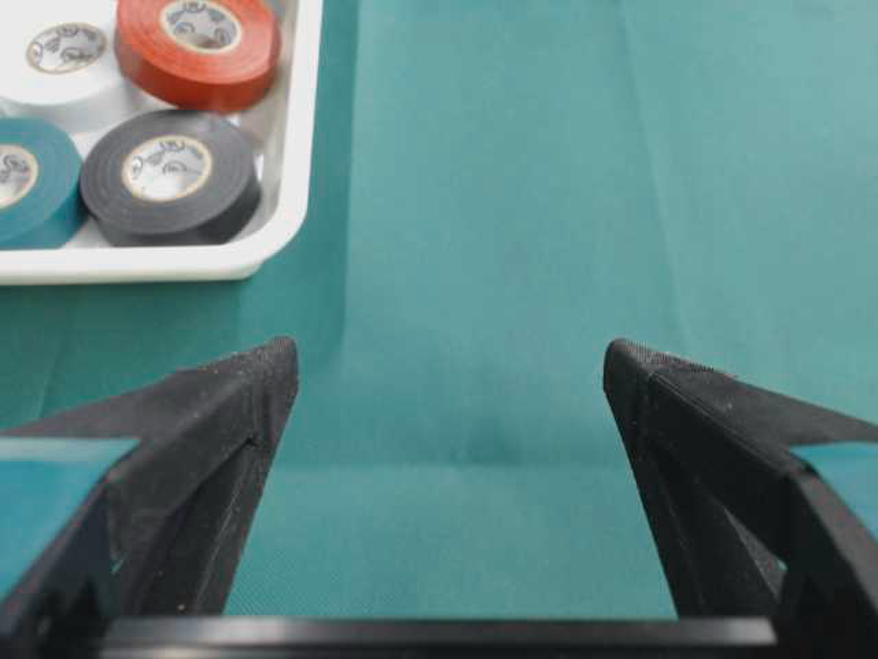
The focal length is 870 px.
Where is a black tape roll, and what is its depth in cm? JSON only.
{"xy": [169, 179], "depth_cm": 38.9}
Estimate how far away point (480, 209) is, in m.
0.38
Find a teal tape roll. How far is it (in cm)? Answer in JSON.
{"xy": [41, 164], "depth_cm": 36.8}
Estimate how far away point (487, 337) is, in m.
0.34
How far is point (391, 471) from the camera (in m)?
0.31
